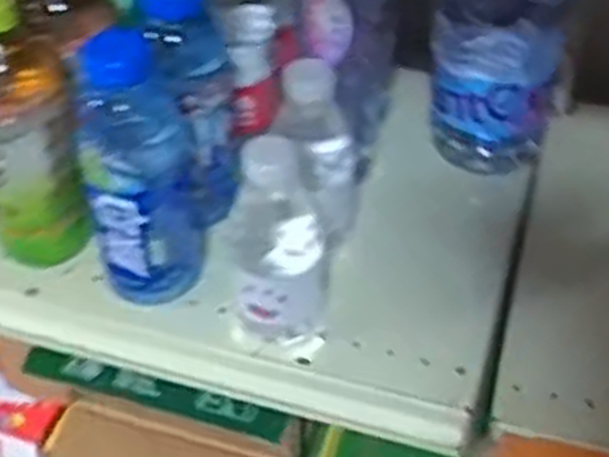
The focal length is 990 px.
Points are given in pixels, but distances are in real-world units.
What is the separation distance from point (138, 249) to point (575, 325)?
329mm

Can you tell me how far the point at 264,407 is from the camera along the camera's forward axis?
2.304 ft

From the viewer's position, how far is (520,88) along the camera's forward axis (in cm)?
72.5

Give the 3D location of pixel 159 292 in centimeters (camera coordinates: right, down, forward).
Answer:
(-10.2, 4.4, 71.6)

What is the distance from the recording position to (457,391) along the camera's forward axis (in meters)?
0.658

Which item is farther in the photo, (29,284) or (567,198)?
(567,198)

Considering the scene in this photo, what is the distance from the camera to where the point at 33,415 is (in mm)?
852

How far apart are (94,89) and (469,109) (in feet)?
0.955

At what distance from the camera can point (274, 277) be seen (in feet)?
2.160

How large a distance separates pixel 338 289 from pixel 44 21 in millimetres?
278

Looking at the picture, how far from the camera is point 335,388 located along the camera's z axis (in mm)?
679

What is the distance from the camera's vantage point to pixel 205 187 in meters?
0.731

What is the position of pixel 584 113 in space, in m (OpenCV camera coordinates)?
(0.236, -0.097, 0.819)

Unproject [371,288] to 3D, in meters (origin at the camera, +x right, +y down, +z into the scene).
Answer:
(0.048, 0.043, 0.716)

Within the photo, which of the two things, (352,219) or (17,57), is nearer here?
(17,57)

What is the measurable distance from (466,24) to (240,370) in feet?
0.973

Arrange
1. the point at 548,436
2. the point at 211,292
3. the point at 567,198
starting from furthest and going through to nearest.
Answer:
1. the point at 567,198
2. the point at 211,292
3. the point at 548,436

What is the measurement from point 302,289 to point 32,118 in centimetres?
21.9

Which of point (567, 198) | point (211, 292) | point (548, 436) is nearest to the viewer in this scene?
point (548, 436)

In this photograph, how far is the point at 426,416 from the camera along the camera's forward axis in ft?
2.172

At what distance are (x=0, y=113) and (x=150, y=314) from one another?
174 millimetres

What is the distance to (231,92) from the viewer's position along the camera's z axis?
71.7 cm

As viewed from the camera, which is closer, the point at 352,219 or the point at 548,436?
the point at 548,436
